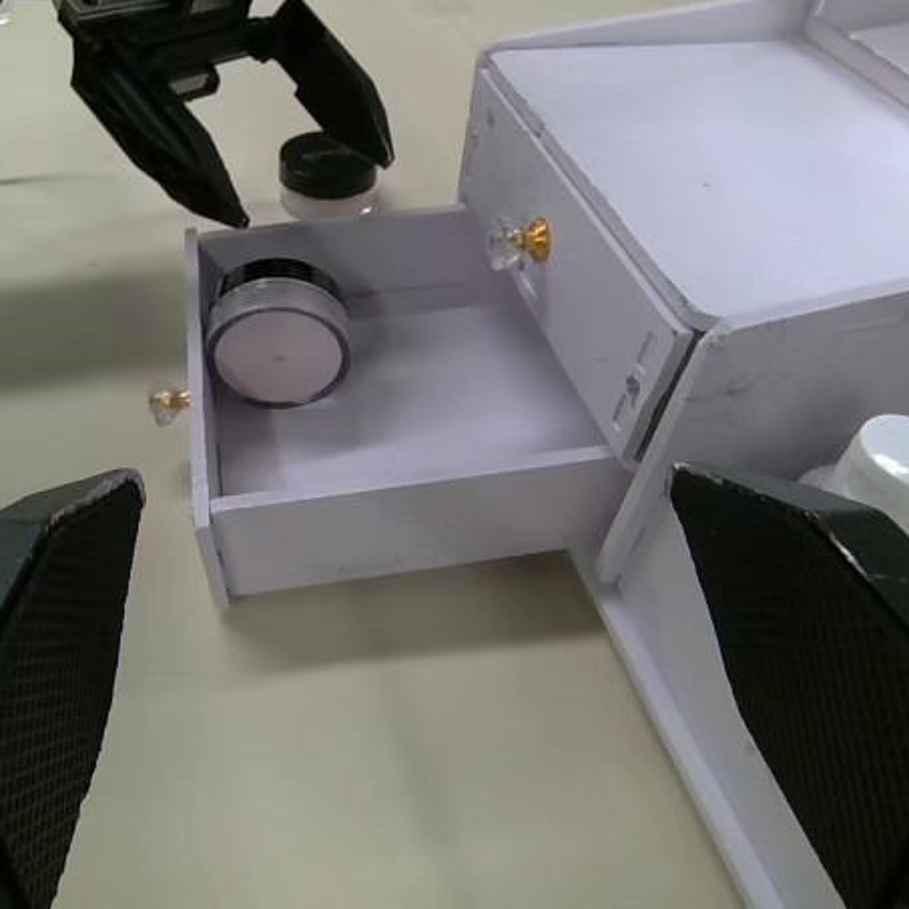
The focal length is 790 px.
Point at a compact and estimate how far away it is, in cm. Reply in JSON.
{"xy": [277, 318], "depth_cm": 27.2}
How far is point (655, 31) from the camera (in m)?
0.29
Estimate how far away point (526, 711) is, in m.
0.24
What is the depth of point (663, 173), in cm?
23.0
